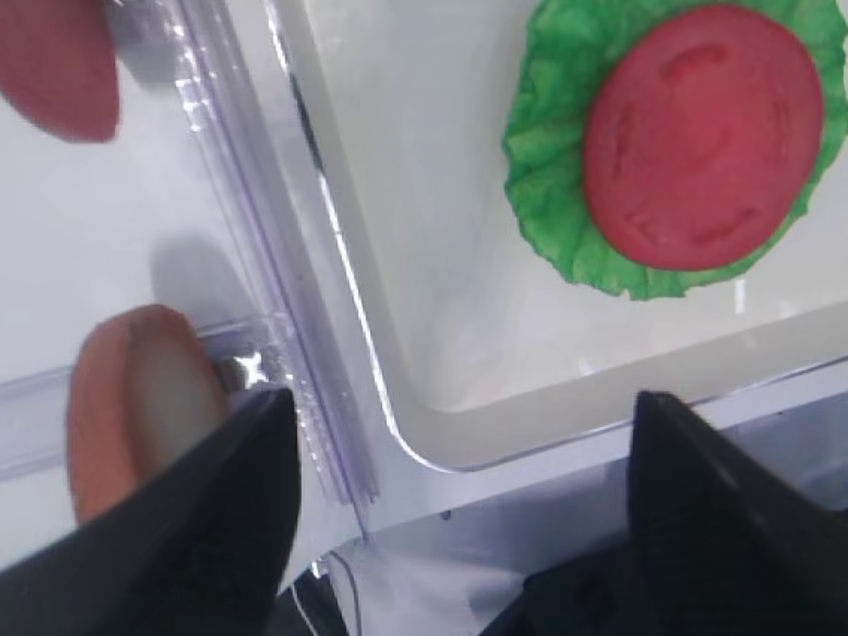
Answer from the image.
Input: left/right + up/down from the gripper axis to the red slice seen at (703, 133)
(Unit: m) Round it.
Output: right 0.08 m, up 0.02 m
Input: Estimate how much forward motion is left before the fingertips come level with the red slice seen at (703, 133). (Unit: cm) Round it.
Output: 13 cm
